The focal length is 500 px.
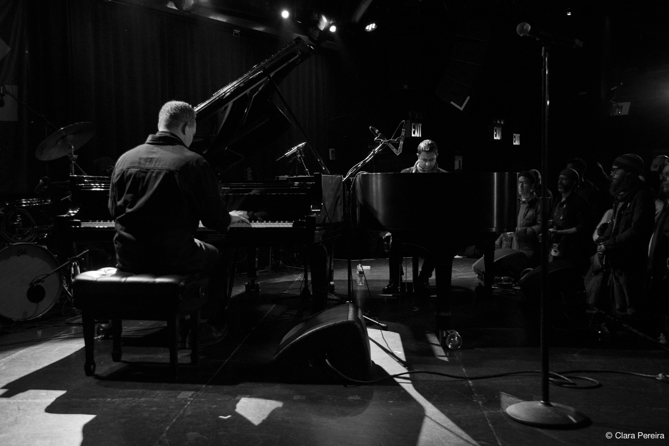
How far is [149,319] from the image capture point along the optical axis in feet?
8.83

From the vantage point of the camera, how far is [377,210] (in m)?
3.56

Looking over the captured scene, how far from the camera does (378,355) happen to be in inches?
129

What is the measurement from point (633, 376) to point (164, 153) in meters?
2.90

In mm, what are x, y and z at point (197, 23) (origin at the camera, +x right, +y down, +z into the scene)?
(-2062, -3001, 7525)

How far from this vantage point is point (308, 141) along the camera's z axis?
4090 millimetres

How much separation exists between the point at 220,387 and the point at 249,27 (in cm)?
674

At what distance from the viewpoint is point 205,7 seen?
23.5ft

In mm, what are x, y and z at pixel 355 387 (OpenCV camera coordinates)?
(112, 877, 2672)

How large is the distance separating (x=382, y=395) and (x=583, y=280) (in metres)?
2.45

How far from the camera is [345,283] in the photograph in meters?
6.38

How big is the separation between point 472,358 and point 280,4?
6544mm

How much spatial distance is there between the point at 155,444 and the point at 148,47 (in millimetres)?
6174

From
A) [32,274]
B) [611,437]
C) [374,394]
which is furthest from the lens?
[32,274]

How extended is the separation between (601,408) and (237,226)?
2.36 meters

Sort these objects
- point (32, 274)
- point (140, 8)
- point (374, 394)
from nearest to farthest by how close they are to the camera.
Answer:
point (374, 394), point (32, 274), point (140, 8)

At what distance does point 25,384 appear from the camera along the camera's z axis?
276 cm

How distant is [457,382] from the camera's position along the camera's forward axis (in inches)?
108

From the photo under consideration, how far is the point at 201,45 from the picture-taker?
762 centimetres

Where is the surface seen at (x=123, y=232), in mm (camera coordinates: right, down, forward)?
(-1172, 52, 2791)

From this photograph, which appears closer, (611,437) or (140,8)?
(611,437)

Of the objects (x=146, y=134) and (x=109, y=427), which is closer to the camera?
(x=109, y=427)

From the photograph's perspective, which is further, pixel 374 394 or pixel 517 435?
pixel 374 394
